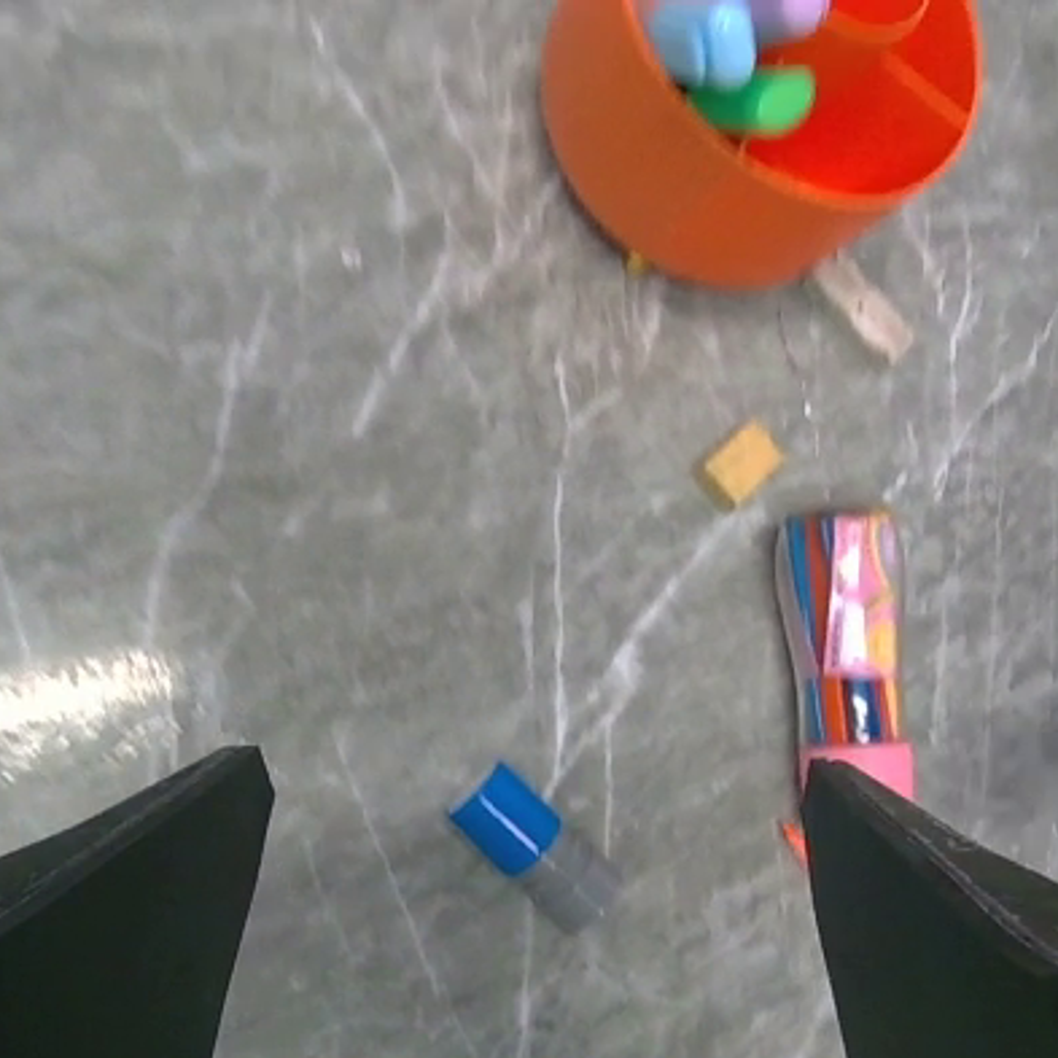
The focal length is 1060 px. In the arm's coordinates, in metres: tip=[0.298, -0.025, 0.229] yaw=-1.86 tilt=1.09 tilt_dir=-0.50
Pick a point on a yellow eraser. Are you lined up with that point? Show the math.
Yellow eraser: pixel (749, 456)
Where the gripper would land if lowered straight down: (307, 804)
Error right in the picture ≈ 0.163 m
Error up in the picture ≈ 0.141 m
Picture right, in the arm's axes = (cos(yaw), sin(yaw)) = (cos(-1.86), sin(-1.86)) = (-0.285, -0.958)
Picture up, in the arm's axes = (-sin(yaw), cos(yaw)) = (0.958, -0.285)
Move = error right * picture right + error up * picture up = 0.163 * (-0.285, -0.958) + 0.141 * (0.958, -0.285) = (0.089, -0.196) m
Goal = tip + move = (0.298, -0.025) + (0.089, -0.196) = (0.387, -0.221) m
Distance to move = sqrt(0.089^2 + (-0.196)^2) = 0.215 m
Lined up (within 0.02 m)? 0.215 >= 0.02, so no
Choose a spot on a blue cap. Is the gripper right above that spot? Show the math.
Blue cap: pixel (504, 819)
Where the gripper would land if lowered straight down: (307, 804)
Error right in the picture ≈ 0.061 m
Error up in the picture ≈ -0.005 m
Picture right, in the arm's axes = (cos(yaw), sin(yaw)) = (cos(-1.86), sin(-1.86)) = (-0.285, -0.958)
Picture up, in the arm's axes = (-sin(yaw), cos(yaw)) = (0.958, -0.285)
Move = error right * picture right + error up * picture up = 0.061 * (-0.285, -0.958) + (-0.005) * (0.958, -0.285) = (-0.022, -0.057) m
Goal = tip + move = (0.298, -0.025) + (-0.022, -0.057) = (0.276, -0.082) m
Distance to move = sqrt((-0.022)^2 + (-0.057)^2) = 0.061 m
Lined up (within 0.02 m)? 0.061 >= 0.02, so no
